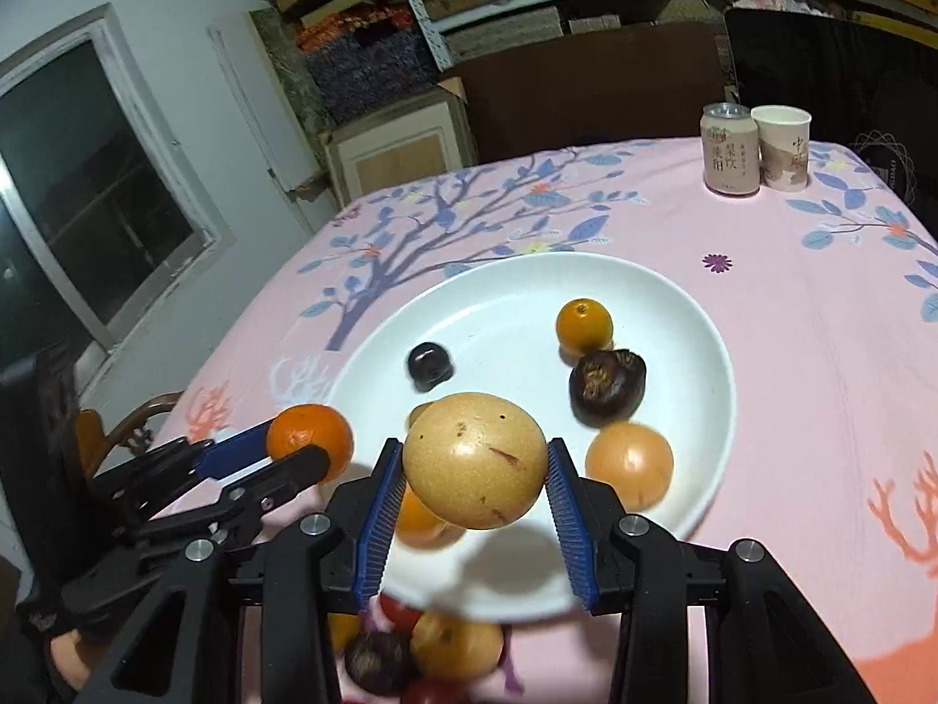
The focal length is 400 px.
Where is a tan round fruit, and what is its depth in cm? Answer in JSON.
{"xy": [474, 459], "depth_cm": 10.2}
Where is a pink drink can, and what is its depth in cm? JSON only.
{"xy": [728, 148], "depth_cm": 30.7}
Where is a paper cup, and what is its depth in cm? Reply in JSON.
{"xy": [782, 148], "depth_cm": 28.5}
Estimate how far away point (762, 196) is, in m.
0.327
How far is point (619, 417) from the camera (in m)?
0.210
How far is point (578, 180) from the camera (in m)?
0.458
